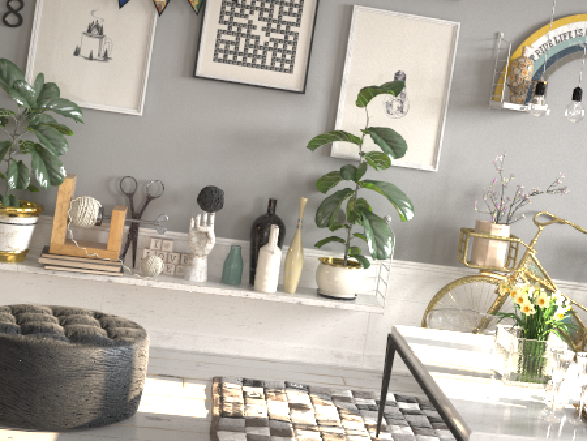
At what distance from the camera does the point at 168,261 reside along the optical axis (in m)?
5.99

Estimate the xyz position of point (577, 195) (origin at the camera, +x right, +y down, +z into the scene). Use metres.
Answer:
(1.55, -0.13, 6.21)

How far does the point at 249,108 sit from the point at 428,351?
2.01 m

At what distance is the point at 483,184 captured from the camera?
20.2ft

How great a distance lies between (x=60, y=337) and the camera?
4.67 m

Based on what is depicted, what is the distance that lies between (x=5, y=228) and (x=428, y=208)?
6.97 feet

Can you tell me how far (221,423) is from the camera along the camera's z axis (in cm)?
493

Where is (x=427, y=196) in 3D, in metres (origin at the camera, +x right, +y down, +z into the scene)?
(0.71, -0.13, 6.15)

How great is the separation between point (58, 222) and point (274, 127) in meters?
1.17

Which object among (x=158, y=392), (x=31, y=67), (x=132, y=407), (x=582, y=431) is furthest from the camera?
(x=31, y=67)

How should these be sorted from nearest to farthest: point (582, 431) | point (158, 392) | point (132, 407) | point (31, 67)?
point (582, 431) → point (132, 407) → point (158, 392) → point (31, 67)

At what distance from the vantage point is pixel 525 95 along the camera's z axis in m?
5.98

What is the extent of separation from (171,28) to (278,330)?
167cm

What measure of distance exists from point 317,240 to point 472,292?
2.94 feet

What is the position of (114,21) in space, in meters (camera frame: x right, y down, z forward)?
(-0.90, -1.00, 5.88)

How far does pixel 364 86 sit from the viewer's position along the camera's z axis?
237 inches

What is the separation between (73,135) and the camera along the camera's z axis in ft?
19.3

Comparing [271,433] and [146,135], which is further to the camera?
[146,135]

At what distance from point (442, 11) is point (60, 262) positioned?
2311mm

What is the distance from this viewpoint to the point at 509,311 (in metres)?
6.27

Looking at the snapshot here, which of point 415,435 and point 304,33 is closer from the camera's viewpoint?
point 415,435

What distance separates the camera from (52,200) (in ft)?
19.7

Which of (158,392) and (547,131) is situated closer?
(158,392)
